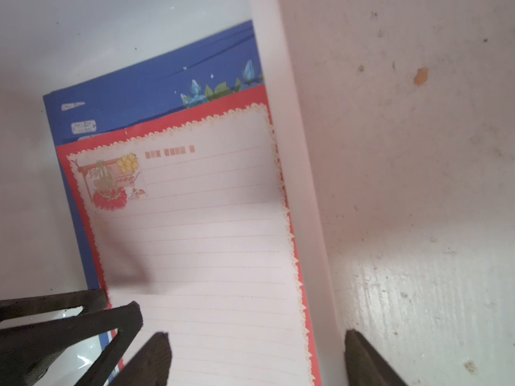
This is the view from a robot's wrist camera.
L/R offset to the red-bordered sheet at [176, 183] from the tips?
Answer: Probably 5.5cm left.
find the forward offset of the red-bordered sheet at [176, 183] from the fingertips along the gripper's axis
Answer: 9.4cm forward.
